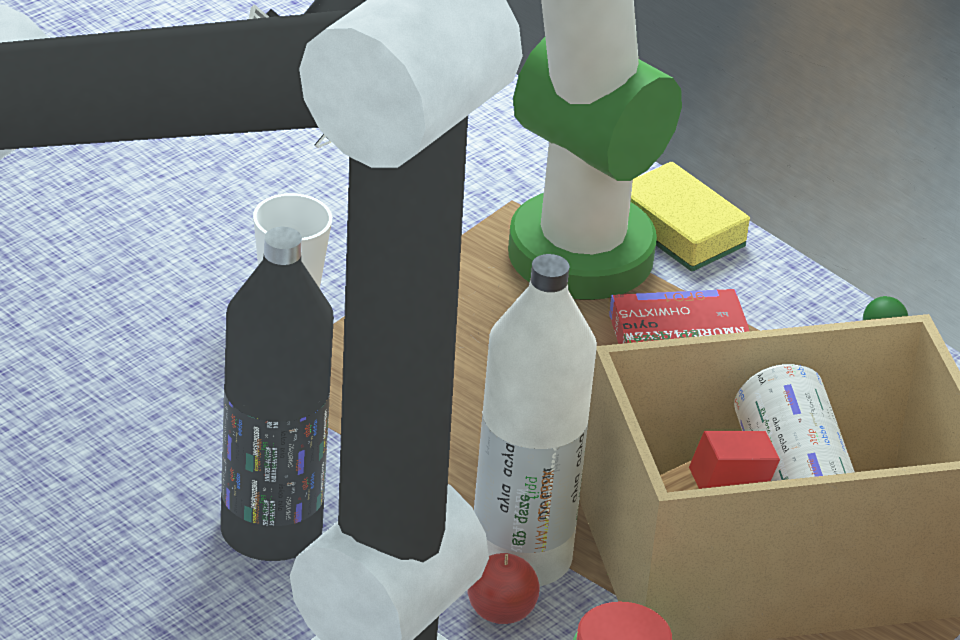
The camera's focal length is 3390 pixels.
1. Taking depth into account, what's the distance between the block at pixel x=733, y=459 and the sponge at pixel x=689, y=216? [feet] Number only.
1.7
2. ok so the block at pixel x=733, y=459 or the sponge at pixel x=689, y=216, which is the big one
sponge
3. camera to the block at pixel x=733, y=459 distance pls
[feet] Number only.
9.1
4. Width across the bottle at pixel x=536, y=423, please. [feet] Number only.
0.3
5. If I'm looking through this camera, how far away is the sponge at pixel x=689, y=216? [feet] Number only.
10.7
